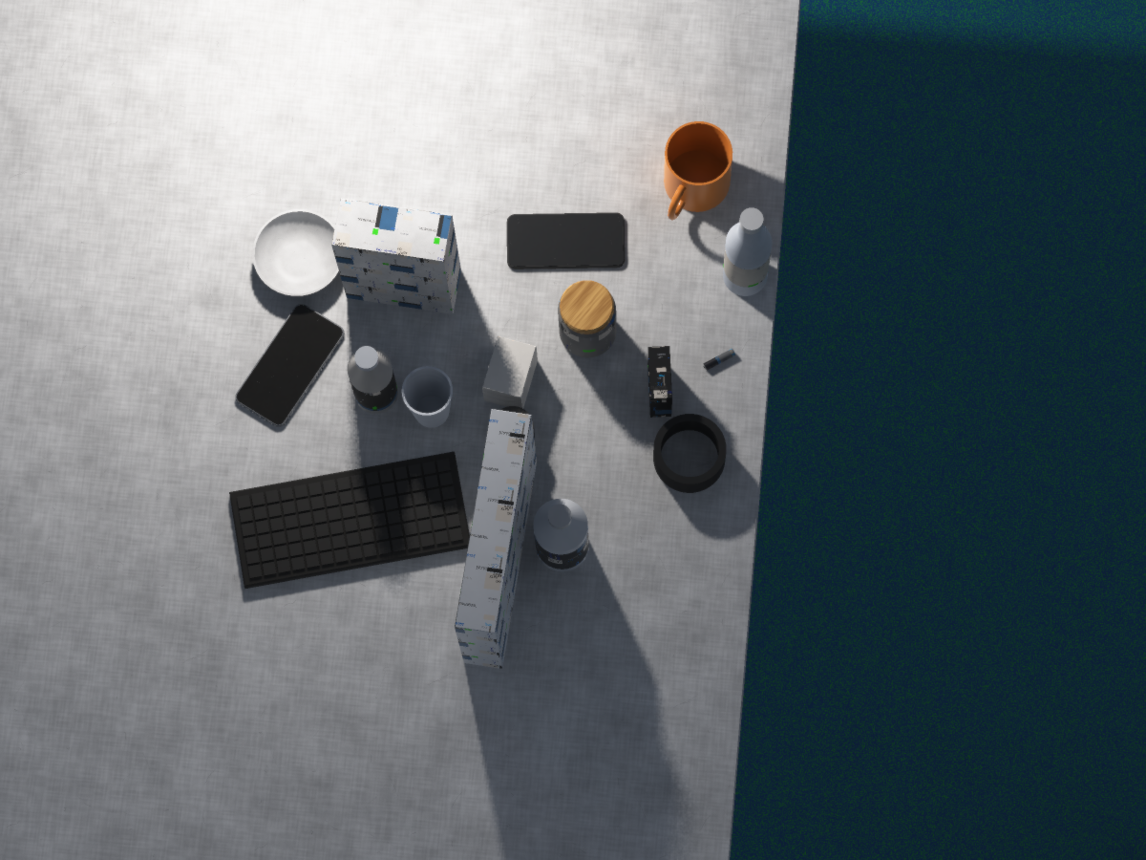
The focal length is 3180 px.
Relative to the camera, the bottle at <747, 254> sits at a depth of 4.10 m.
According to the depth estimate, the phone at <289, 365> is 4.22 m from the camera.
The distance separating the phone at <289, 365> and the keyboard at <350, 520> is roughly 0.23 m.
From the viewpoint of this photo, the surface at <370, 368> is 4.06 m away.
